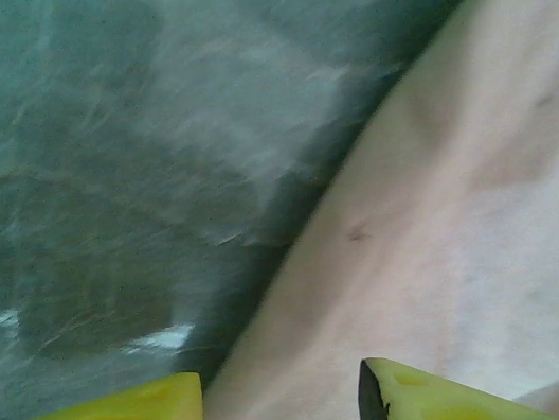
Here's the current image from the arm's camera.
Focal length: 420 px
**Which is farther from the spot the photo was taken from, point x=375, y=76 or point x=41, y=175?**
point x=375, y=76

**Please verify whether the lens is less than 5.7 cm from point x=255, y=186. Reply YES or NO.**
NO

**Could you estimate how far point x=323, y=210 is from the camera, in cm?**
10.0 cm

**camera to point x=132, y=65 distance pls
I need it in cm.**
8.2 cm

**Where along the depth axis is point x=139, y=297, counting from the camera, in cm?**
9.8 cm

**What is the depth value of point x=255, y=59, in cm?**
9.1 cm

**Tell me the distance between point x=255, y=59 and point x=375, y=76. I need it in cm.**
3.2 cm

